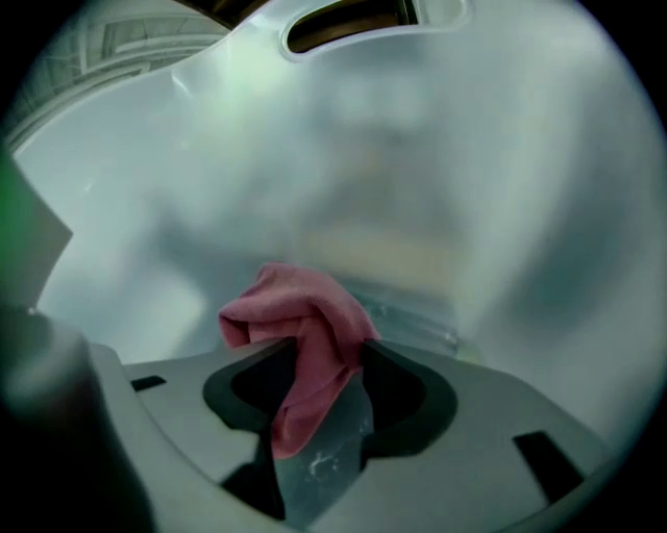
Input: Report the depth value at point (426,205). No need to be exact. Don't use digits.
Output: seven inches
